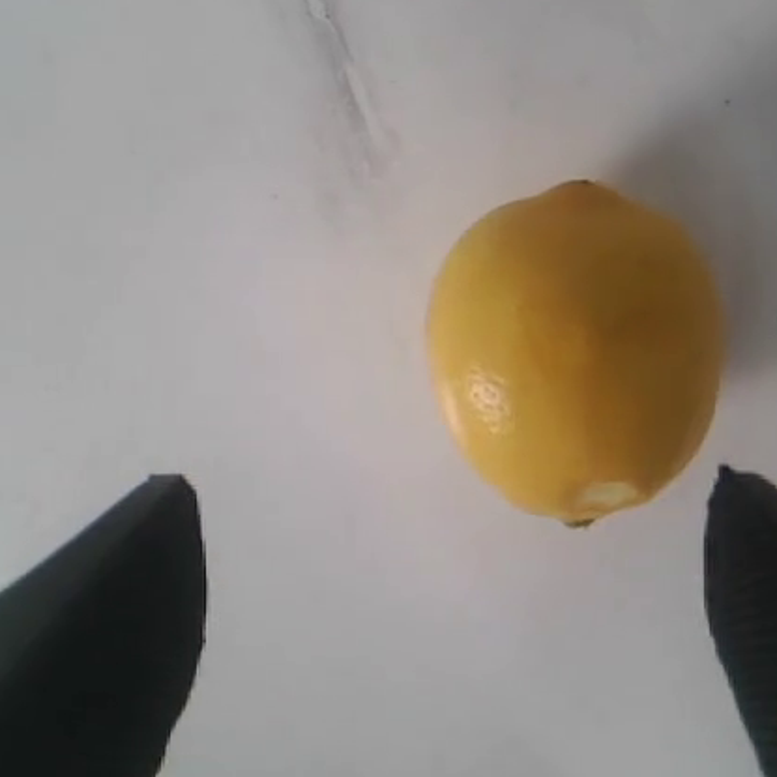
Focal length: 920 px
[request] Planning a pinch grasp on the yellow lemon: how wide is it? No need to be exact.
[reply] 0.06m
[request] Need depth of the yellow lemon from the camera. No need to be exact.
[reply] 0.15m
